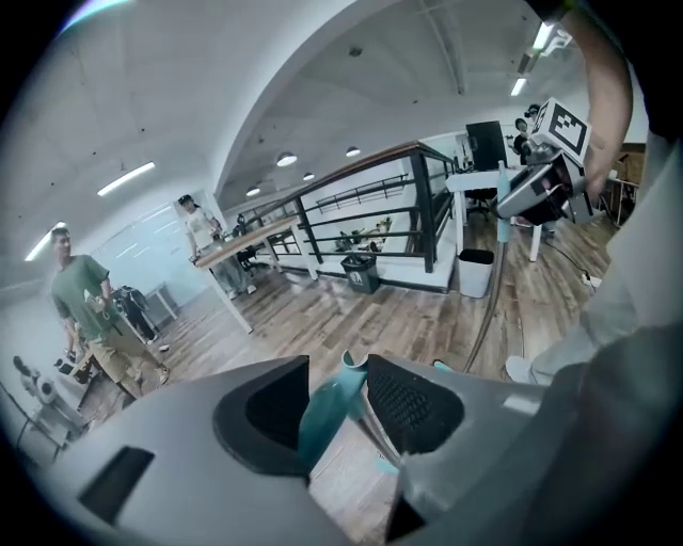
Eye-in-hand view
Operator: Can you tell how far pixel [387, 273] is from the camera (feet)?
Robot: 4.5
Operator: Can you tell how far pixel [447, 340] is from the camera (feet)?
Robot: 2.4
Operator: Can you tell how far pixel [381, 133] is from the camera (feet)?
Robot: 14.5
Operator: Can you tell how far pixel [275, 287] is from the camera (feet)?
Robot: 6.7
